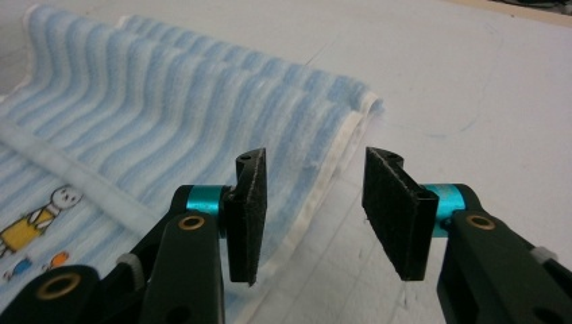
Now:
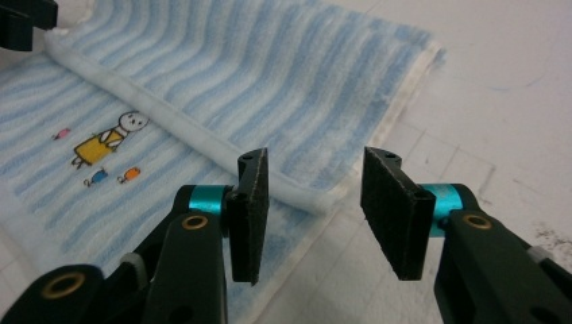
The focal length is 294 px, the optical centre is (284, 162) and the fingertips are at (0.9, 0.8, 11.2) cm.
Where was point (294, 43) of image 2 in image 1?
[228, 107]
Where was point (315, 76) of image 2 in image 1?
[249, 140]
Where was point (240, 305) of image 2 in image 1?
out of view
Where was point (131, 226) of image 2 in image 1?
out of view
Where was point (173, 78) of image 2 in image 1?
[109, 148]
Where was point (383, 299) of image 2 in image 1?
out of view
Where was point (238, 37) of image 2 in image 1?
[175, 100]
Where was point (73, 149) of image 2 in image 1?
out of view
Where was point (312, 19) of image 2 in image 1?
[244, 83]
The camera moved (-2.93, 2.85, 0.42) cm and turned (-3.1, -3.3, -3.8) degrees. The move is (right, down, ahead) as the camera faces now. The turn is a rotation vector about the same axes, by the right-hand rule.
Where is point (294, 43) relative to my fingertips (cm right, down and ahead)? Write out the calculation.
In image 1: (228, 107)
Lens distortion: small
With the camera's turn undone = (228, 107) rotated by (3.1, 3.3, 3.8) degrees = (249, 88)
Disparity in x = 249 - 294 = -45 px
Pixels from centre = 249 - 284 = -35 px
Depth = (focal length * move right - pixels from centre * move ahead) / disparity = (294 * (-2.93) - (-35) * 0.42) / (-45) = (-861.42 - (-14.7)) / (-45) = -846.72 / (-45) = 18.8 cm
Right of the camera = (x - centre x) * depth / focal length = (294 - 284) * 18.8 / 294 = 0.6 cm
Down from the camera = (y - centre y) * depth / focal length = (43 - 162) * 18.8 / 294 = -7.6 cm
From the fingertips = (right, down, depth) - fingertips = (0.6, -7.6, 18.8) - (0.9, 0.8, 11.2) = (-0.3, -8.4, 7.6) cm
Between the fingers? no
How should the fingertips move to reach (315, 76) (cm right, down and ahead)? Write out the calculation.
In image 1: (249, 140)
Lens distortion: small
With the camera's turn undone = (249, 140) rotated by (3.1, 3.3, 3.8) degrees = (268, 122)
Disparity in x = 268 - 315 = -47 px
Pixels from centre = 268 - 284 = -16 px
Depth = (focal length * move right - pixels from centre * move ahead) / disparity = (294 * (-2.93) - (-16) * 0.42) / (-47) = (-861.42 - (-6.72)) / (-47) = -854.7 / (-47) = 18.2 cm
Right of the camera = (x - centre x) * depth / focal length = (315 - 284) * 18.2 / 294 = 1.9 cm
Down from the camera = (y - centre y) * depth / focal length = (76 - 162) * 18.2 / 294 = -5.3 cm
From the fingertips = (right, down, depth) - fingertips = (1.9, -5.3, 18.2) - (0.9, 0.8, 11.2) = (1.0, -6.1, 7.0) cm
Between the fingers? no
